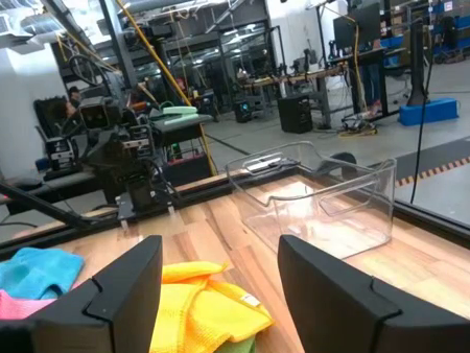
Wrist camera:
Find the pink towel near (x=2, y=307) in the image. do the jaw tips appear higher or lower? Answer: Higher.
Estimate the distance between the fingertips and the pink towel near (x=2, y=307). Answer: 25.2 cm.
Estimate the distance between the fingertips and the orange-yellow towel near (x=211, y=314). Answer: 21.6 cm.
